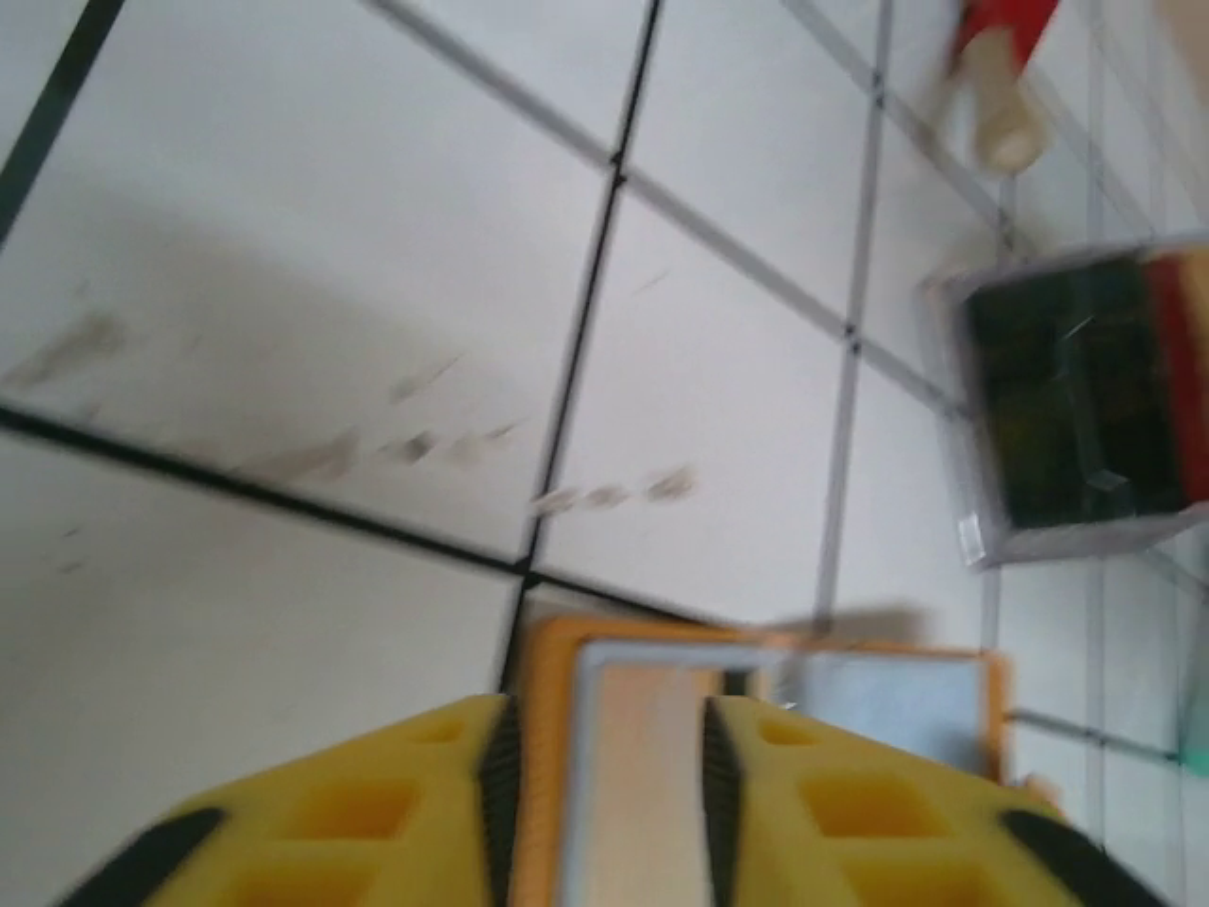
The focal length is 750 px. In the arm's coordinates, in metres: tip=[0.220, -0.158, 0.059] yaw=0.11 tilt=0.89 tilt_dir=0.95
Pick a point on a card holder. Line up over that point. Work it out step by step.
Card holder: pixel (548, 756)
Going straight down, the gripper lands at: (417, 682)
Offset right in the image ~ 0.025 m
Offset up in the image ~ -0.015 m
Image right, in the arm's axes = (cos(yaw), sin(yaw)) = (cos(0.11), sin(0.11)) = (0.994, 0.110)
Image up, in the arm's axes = (-sin(yaw), cos(yaw)) = (-0.110, 0.994)
Move = offset right * image right + offset up * image up = 0.025 * (0.994, 0.110) + (-0.015) * (-0.110, 0.994) = (0.026, -0.012) m
New position = tip + move = (0.220, -0.158) + (0.026, -0.012) = (0.246, -0.170) m
Distance to move = sqrt(0.026**2 + (-0.012)**2) = 0.029 m
Lined up to begin with (within 0.02 m)? 0.029 >= 0.02, so no
